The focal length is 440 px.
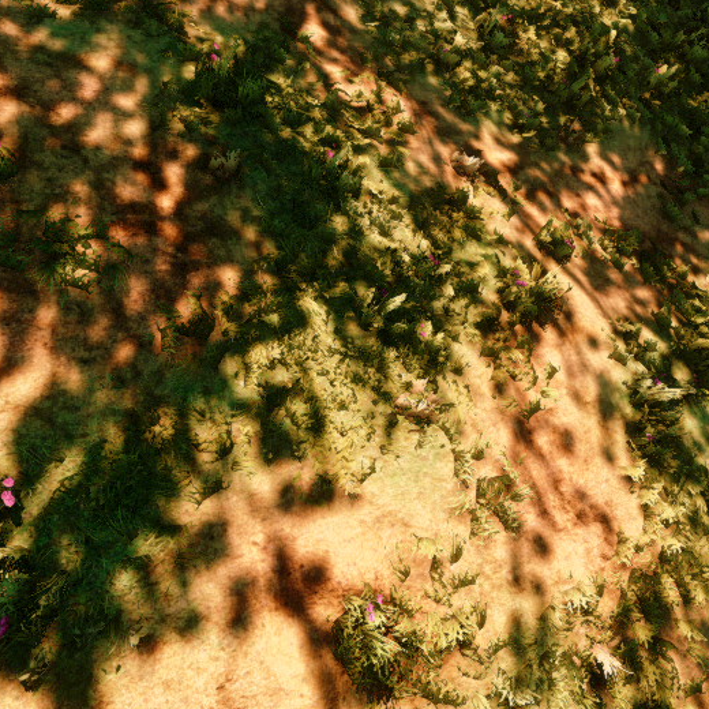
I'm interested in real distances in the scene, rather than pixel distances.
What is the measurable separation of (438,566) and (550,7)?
28.8 ft

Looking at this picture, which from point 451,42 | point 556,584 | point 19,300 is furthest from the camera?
point 451,42

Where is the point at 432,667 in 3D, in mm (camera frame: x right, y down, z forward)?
(577, 2275, 3237)

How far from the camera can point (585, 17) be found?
7.19m

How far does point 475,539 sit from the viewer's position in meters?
3.75

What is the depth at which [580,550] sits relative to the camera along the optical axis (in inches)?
155

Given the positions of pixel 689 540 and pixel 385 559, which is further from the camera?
pixel 689 540

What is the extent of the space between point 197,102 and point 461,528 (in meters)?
5.02

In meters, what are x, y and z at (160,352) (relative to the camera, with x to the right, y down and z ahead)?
(-1.58, -0.02, 3.62)

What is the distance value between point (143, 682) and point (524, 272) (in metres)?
4.74

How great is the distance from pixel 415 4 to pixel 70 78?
4936mm

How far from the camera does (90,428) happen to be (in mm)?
3289

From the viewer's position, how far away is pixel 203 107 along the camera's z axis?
4538 millimetres

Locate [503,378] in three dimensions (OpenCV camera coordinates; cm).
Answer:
(151, 24, 437)

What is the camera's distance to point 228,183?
4408mm

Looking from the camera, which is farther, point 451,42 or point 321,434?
point 451,42

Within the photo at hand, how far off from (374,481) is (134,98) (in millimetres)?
4484

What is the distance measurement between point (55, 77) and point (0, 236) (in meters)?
1.92

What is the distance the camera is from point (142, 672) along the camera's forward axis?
2863 mm

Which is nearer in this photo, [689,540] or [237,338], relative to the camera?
[237,338]

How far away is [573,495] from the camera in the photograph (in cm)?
411

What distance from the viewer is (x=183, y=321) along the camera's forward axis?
3.76m

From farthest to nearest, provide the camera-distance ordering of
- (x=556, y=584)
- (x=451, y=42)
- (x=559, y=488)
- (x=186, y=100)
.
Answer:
1. (x=451, y=42)
2. (x=186, y=100)
3. (x=559, y=488)
4. (x=556, y=584)
